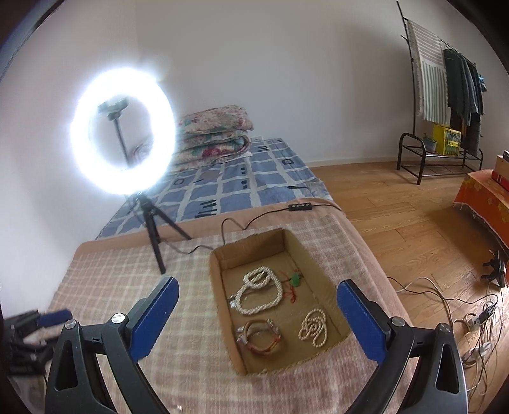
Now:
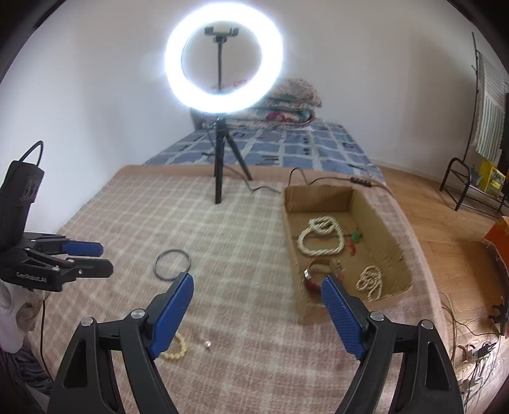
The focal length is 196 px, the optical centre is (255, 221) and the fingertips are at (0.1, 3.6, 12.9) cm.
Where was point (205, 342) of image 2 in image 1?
[177, 406]
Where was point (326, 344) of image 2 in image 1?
[277, 395]
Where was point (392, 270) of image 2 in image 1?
[335, 311]
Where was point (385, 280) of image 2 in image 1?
[330, 321]
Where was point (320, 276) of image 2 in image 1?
[261, 334]
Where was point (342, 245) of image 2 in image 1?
[281, 295]
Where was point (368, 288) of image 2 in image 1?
[311, 335]
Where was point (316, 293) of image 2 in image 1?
[256, 355]
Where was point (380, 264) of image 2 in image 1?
[323, 305]
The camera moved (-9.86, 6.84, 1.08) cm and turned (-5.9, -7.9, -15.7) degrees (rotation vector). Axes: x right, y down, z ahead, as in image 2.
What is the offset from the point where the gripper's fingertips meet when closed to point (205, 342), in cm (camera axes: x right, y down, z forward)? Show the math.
In image 1: (177, 406)
Lens distortion: too large to triangulate
Depth ~ 21.7 cm
Right of the camera ~ -6.6 cm
Down from the camera ~ 15.9 cm
From the fingertips = (right, down, depth) - fingertips = (-6.6, 15.9, 21.7) - (0.1, 3.6, 12.9) = (-6.7, 12.3, 8.8) cm
Between the fingers? no
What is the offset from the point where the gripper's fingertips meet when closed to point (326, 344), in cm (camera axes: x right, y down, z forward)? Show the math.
In image 1: (277, 395)
Lens distortion: too large to triangulate
Depth ~ 20.8 cm
Right of the camera ~ 9.3 cm
Down from the camera ~ 16.1 cm
From the fingertips = (right, down, depth) - fingertips = (9.3, 16.1, 20.8) - (0.1, 3.6, 12.9) = (9.2, 12.5, 7.9) cm
Between the fingers? no
